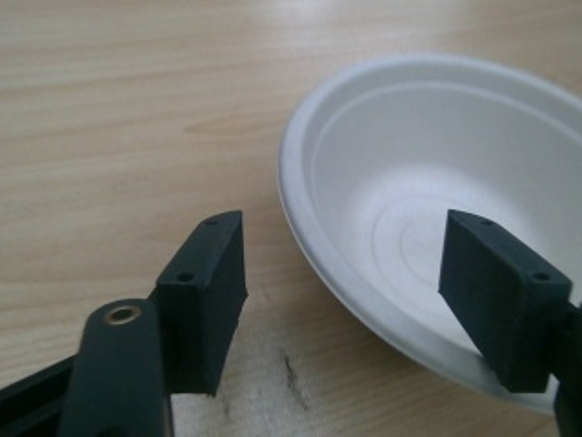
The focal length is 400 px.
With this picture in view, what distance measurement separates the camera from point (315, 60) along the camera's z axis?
0.23 m

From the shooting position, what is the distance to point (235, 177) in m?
0.17

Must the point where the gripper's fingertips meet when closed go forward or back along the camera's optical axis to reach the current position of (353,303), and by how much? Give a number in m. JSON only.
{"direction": "back", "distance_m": 0.019}

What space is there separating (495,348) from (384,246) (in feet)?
0.27

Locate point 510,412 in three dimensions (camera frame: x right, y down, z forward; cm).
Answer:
(7.0, 6.2, 12.4)

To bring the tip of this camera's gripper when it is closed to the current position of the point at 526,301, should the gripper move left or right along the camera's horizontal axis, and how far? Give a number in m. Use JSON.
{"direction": "right", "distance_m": 0.028}

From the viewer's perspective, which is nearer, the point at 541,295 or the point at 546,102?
the point at 541,295

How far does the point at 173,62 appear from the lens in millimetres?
214

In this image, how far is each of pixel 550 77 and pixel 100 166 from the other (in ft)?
0.88

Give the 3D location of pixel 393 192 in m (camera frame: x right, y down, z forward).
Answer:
(0.045, -0.011, 0.169)

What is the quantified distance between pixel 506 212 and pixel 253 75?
0.14 metres

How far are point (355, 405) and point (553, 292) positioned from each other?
7.6 cm

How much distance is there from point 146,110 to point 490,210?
0.535 ft

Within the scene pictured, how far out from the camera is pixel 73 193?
157mm

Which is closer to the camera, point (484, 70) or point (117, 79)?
point (484, 70)

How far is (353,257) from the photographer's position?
0.15m

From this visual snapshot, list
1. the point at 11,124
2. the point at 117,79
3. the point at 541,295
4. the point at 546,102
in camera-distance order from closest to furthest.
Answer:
the point at 541,295
the point at 546,102
the point at 11,124
the point at 117,79

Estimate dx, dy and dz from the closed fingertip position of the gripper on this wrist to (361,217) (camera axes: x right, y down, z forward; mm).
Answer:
(15, -8, 47)

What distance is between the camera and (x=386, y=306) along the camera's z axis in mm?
93

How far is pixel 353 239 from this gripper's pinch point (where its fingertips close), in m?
0.04

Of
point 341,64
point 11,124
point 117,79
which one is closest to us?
point 11,124

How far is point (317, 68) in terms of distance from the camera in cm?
22.5

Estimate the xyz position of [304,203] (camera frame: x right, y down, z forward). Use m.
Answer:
(0.004, -0.004, 0.105)

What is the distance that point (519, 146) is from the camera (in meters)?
0.16

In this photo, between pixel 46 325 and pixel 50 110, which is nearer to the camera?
pixel 46 325

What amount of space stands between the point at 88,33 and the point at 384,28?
7.18 inches

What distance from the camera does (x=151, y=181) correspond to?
16.5 cm
